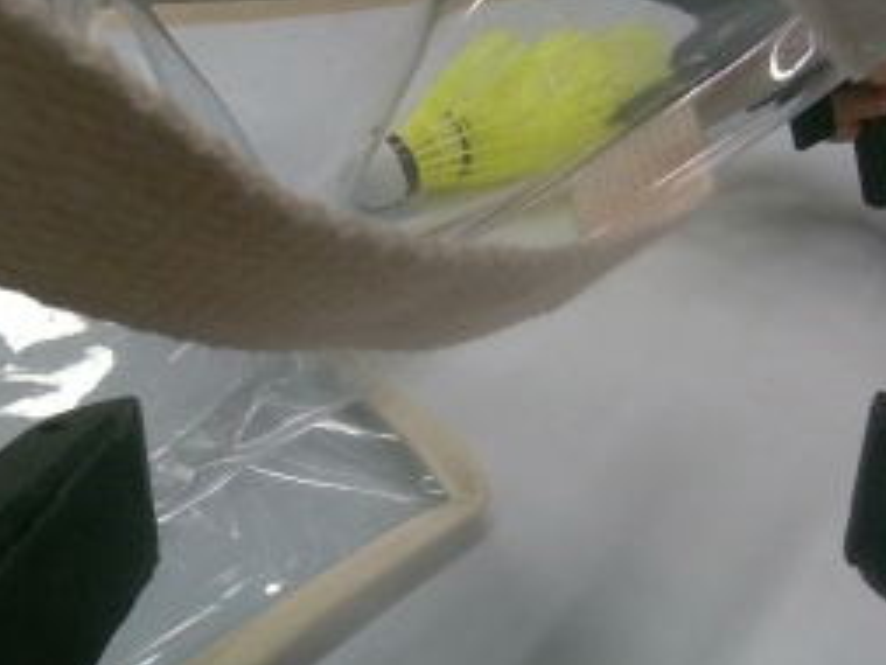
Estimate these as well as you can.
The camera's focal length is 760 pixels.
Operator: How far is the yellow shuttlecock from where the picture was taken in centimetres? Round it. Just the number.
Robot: 30
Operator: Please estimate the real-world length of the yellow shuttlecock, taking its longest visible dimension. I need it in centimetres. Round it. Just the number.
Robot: 11
